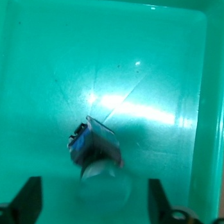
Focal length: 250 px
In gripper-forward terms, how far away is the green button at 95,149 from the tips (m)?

Around 0.035 metres.

